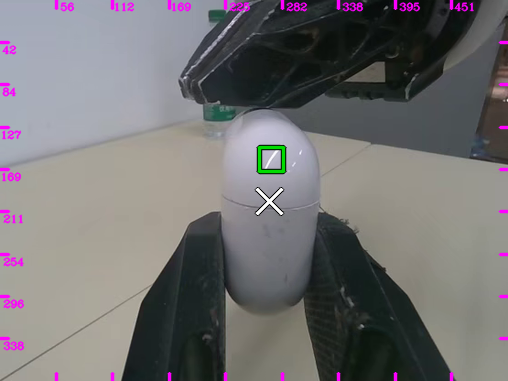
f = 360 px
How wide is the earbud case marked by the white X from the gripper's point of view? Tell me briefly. I'd say 2.0 centimeters.
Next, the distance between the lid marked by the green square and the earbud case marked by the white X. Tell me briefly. That's roughly 0.8 centimeters.
